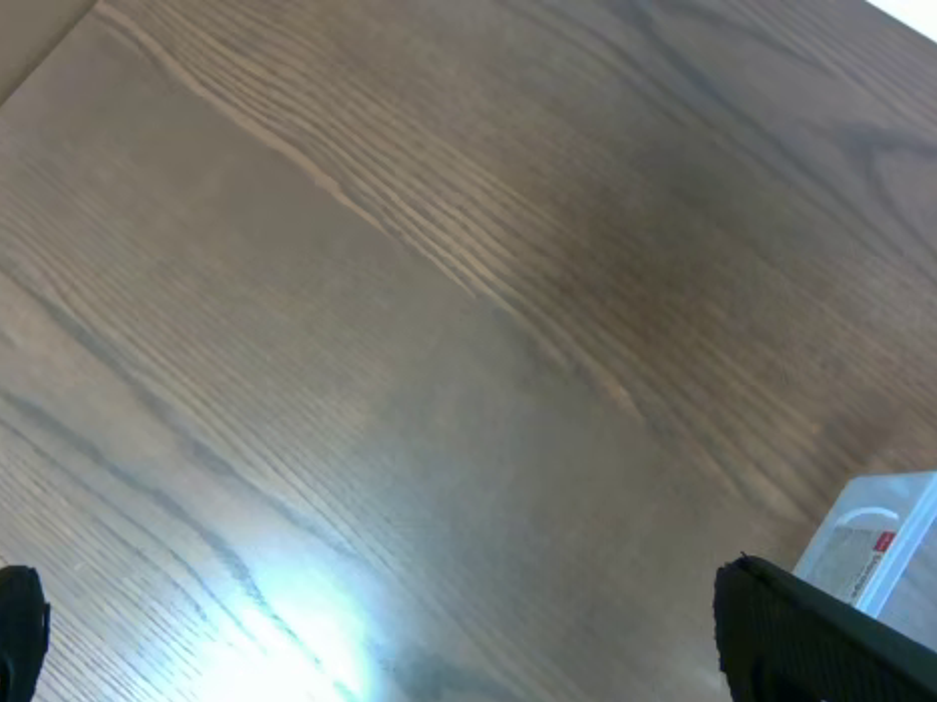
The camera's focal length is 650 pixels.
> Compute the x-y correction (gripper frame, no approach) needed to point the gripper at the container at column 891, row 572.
right 24.0 centimeters, down 15.8 centimeters
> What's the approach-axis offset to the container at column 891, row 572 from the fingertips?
16.7 centimeters
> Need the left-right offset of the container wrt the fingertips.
right 24.0 centimeters
